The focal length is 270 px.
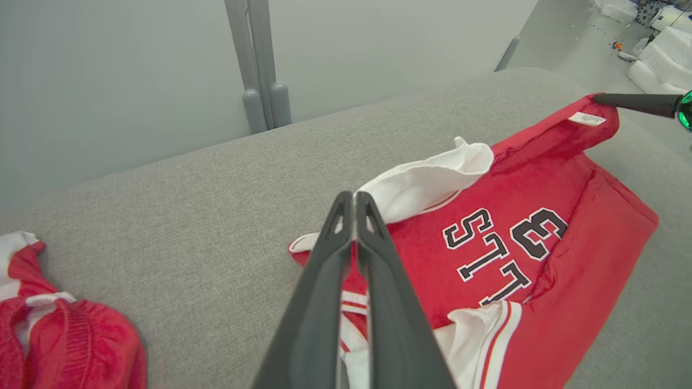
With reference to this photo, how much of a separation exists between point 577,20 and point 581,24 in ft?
0.272

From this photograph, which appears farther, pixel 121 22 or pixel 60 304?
pixel 121 22

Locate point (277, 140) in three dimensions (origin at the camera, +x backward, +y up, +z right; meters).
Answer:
(-0.346, 0.061, -0.089)

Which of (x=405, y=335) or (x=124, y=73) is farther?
(x=124, y=73)

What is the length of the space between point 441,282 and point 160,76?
569mm

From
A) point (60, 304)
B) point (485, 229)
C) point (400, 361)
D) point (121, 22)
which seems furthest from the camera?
point (121, 22)

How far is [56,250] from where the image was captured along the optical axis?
226 mm

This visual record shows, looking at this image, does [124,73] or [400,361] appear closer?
[400,361]

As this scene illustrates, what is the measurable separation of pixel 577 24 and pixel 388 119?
105.72 inches

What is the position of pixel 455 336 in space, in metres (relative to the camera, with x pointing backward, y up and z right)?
(-0.203, -0.118, 0.086)

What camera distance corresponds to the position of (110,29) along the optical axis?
0.386 m

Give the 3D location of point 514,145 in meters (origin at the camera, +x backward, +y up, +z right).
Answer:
(-0.301, 0.048, 0.197)

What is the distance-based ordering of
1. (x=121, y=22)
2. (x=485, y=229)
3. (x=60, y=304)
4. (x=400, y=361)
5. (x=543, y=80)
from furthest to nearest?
(x=543, y=80) → (x=121, y=22) → (x=485, y=229) → (x=60, y=304) → (x=400, y=361)

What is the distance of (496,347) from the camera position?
0.665 ft

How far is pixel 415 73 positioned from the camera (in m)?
0.833

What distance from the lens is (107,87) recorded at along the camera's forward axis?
0.440 meters

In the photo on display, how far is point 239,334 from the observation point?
19.8 centimetres

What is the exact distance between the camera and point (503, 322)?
0.206 metres

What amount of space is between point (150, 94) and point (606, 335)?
2.409 ft

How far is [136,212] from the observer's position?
256mm

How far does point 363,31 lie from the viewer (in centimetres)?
62.3

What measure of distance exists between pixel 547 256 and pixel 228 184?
0.342 m

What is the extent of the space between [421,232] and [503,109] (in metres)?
0.299
